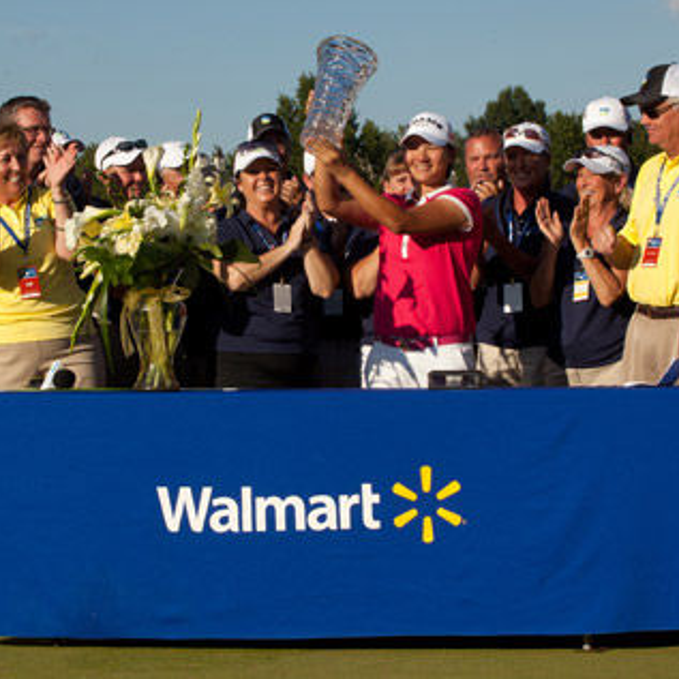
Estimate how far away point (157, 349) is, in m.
5.438
